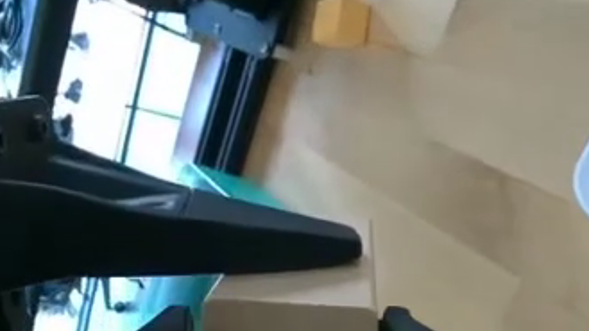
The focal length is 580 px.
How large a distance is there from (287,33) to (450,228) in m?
0.283

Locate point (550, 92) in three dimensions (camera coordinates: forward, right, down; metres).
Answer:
(0.337, 0.137, -0.038)

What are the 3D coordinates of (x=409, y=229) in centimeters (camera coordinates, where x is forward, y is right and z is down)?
(40.4, 7.7, 4.5)

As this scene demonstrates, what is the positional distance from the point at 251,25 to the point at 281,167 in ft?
0.452

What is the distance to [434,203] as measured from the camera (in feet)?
1.280

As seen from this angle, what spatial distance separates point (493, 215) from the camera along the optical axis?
1.152ft

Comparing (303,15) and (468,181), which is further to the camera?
(303,15)

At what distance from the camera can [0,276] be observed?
0.102 meters

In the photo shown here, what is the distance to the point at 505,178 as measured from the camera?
350 millimetres

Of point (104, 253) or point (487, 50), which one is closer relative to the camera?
point (104, 253)

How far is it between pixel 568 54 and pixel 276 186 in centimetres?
28.5

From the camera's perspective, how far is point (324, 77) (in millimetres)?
516

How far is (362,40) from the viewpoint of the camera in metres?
0.473

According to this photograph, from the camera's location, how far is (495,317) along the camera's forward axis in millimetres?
336

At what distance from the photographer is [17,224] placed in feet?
0.331

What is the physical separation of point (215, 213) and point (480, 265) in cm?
27.2

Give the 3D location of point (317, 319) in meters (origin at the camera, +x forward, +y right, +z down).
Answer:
(0.100, 0.004, 0.027)

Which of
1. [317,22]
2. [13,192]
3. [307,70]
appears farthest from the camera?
[307,70]

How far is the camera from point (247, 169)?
60.3cm

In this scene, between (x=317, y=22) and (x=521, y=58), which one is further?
(x=317, y=22)

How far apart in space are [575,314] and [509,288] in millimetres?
40

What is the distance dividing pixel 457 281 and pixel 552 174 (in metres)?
0.084

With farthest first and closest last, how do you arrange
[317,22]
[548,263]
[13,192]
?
1. [317,22]
2. [548,263]
3. [13,192]
